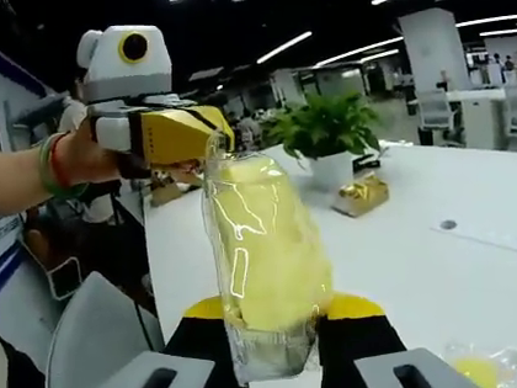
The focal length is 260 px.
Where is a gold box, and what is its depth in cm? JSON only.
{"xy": [360, 196], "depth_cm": 65.6}
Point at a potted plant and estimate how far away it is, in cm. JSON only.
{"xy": [329, 131], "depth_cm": 78.6}
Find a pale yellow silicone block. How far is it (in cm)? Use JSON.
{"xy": [261, 251], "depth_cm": 9.2}
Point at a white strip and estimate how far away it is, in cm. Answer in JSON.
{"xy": [299, 38], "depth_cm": 505.5}
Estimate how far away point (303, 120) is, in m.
0.81
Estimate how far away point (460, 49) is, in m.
4.00
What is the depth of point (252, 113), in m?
5.78
